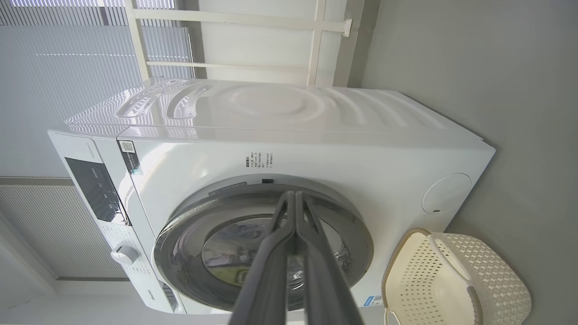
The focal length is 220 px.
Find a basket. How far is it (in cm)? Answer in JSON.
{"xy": [450, 283], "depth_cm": 52.8}
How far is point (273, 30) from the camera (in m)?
0.95
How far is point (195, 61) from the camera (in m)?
0.97
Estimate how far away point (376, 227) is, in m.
0.48
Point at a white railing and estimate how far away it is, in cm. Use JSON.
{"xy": [319, 25], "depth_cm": 92.5}
